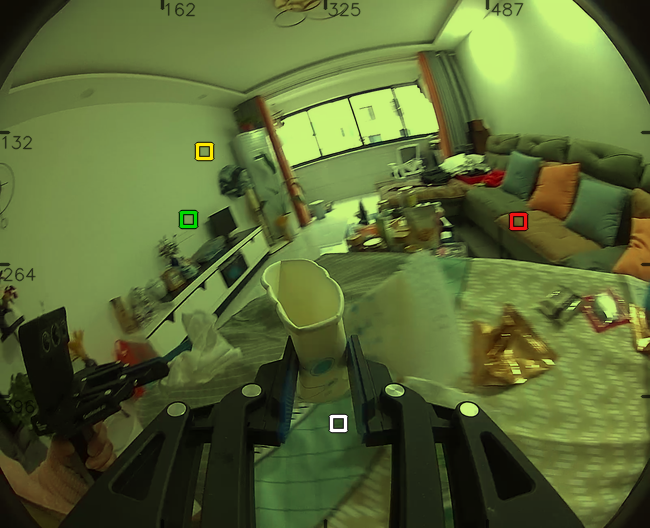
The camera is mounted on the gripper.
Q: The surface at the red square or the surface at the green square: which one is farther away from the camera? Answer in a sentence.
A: Comparing the surface at the green square and the surface at the red square, the more distant object is the surface at the green square.
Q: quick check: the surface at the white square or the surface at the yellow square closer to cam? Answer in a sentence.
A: Of the surface at the white square and the surface at the yellow square, nearest the camera position is the surface at the white square.
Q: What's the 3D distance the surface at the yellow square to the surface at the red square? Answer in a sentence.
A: The Euclidean distance from the surface at the yellow square to the surface at the red square measures 10.8 ft.
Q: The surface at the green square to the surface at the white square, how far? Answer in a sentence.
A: The distance separating the surface at the green square and the surface at the white square is roughly 8.6 ft.
